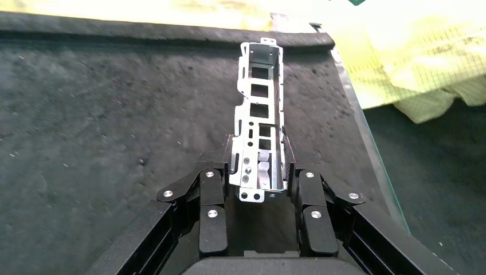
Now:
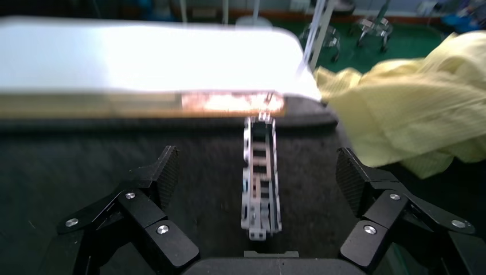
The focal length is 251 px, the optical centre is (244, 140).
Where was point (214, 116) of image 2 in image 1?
[174, 27]
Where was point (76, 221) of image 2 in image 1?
on the gripper
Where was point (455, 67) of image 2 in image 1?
out of view
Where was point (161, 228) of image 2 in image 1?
on the gripper
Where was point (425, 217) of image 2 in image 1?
on the gripper
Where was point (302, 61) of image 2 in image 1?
out of view
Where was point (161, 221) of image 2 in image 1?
on the gripper
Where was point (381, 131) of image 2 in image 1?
[380, 65]
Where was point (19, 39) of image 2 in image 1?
out of view
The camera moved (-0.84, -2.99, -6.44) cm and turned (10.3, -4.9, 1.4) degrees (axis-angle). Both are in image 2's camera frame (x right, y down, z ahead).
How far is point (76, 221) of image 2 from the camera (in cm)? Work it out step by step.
Match in image 1: it moves with the camera, so can't triangulate
Depth ≈ 8.6 cm
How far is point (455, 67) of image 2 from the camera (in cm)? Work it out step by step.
Match in image 1: out of view, so can't triangulate
Depth ≈ 39.7 cm
